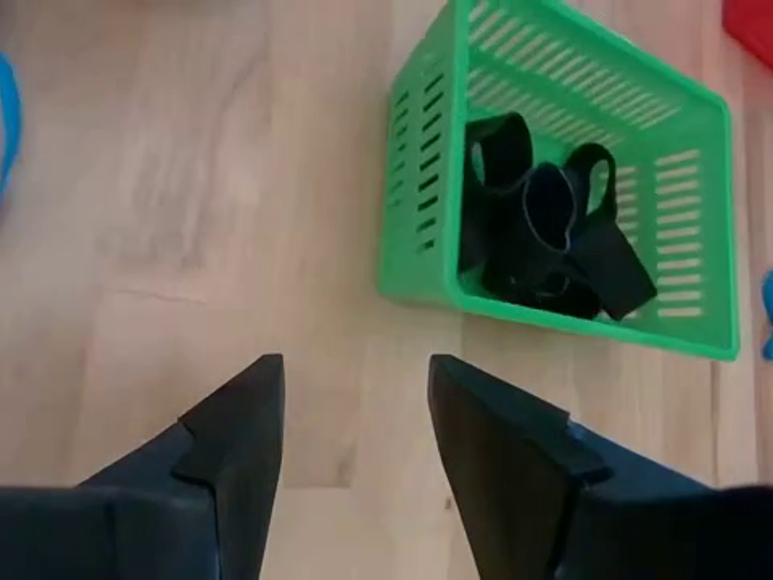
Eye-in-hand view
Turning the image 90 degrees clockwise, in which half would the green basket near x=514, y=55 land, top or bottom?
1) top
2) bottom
2) bottom
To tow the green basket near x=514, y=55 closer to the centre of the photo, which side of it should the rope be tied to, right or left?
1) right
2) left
2) left
